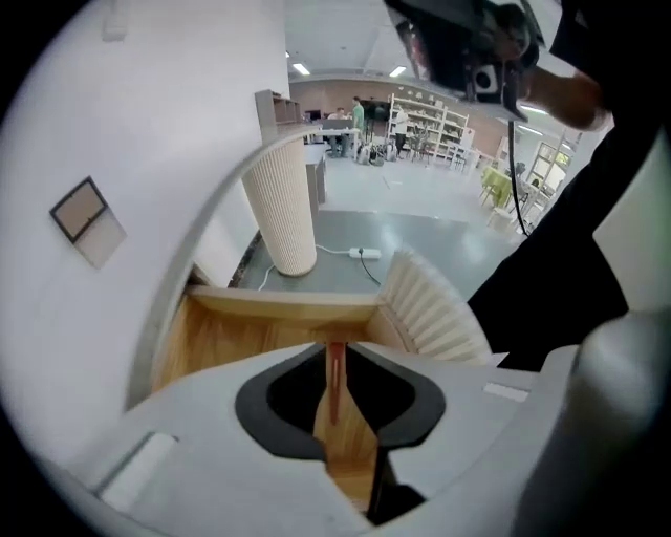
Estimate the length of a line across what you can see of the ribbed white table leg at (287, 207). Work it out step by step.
Physical span ≈ 25.4 cm
Edges: (253, 212), (310, 205)
Apparent span = √((310 - 253)² + (212 - 205)²) = 57 px
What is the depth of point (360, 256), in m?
1.060
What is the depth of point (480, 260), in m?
0.994
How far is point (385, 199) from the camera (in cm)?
217.2
